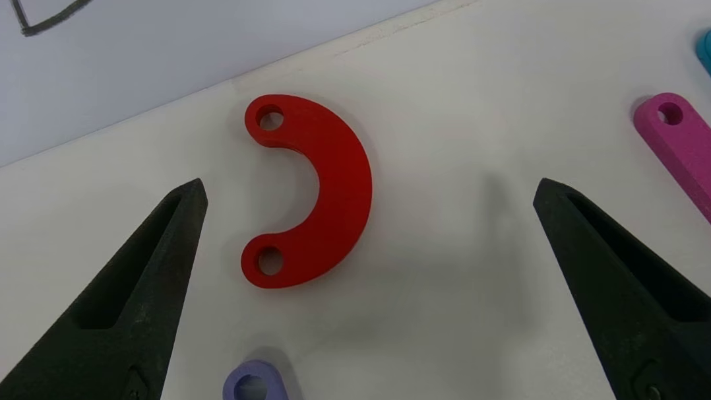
[request] Which sits further from the lens, the surface at (538,368) or the surface at (399,116)? Answer in a sentence.
[reply] The surface at (399,116) lies farther out.
[request] Let me check the distance from the surface at (148,196) to the surface at (169,32). Tell me briefly.
[reply] Roughly 5.9 centimetres.
[request] Distance of the surface at (322,349) relative to the surface at (700,199)? Tell me briefly.
[reply] approx 14.3 centimetres
[request] How far apart are the surface at (538,368) and the surface at (399,116) in real space, point to point? Answer in a sentence.
[reply] It comes to 10.1 centimetres.
[request] Estimate the camera's range to the surface at (30,137). Answer in a sentence.
[reply] The depth is 15.3 centimetres.
[request] How far away does the surface at (700,199) sit from the point where this was shot? Answer in a sentence.
[reply] It's roughly 15.4 centimetres from the lens.
[request] What's the distance from my viewpoint to the surface at (322,349)? Answer in a sentence.
[reply] The surface at (322,349) sits about 14.1 centimetres away.
